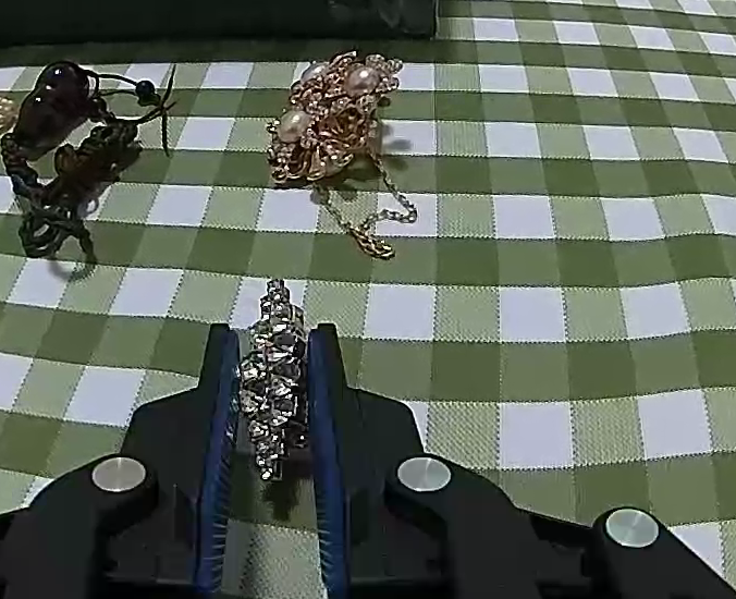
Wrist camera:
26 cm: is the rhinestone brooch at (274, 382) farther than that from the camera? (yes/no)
no
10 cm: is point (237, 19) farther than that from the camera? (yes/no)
yes
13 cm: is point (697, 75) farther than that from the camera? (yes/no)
yes
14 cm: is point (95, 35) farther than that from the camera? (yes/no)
yes
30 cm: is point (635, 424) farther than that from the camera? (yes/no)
no
